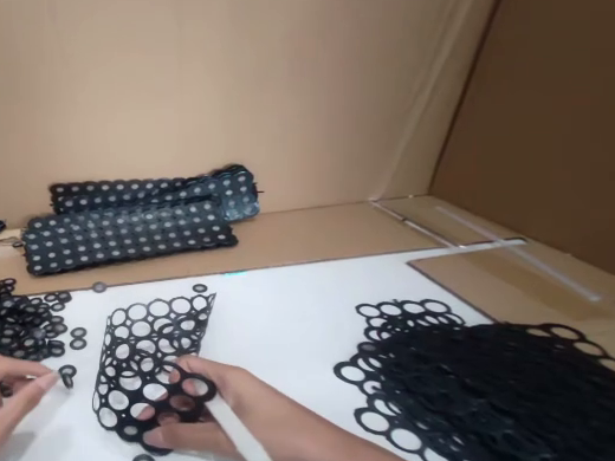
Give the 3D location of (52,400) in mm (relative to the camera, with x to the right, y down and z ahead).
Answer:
(-214, 207, 270)

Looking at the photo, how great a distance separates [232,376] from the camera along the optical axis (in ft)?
0.920

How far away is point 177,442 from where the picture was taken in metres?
0.244

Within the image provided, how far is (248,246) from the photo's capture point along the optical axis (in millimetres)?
574

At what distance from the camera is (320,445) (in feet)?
0.813

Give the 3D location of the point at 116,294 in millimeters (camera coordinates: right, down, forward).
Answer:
(-224, 107, 425)

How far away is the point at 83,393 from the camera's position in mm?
286

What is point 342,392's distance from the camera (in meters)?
0.372

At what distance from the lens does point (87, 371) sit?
1.020 ft

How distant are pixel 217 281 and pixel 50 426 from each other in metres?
0.291

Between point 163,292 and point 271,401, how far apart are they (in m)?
0.239

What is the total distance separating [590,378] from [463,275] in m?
0.185

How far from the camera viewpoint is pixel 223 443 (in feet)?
0.785

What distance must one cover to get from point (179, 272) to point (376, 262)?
264 millimetres

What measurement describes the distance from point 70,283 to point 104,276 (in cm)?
4.8

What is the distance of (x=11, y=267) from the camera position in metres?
0.434

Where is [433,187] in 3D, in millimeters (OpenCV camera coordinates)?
(185, -91, 804)
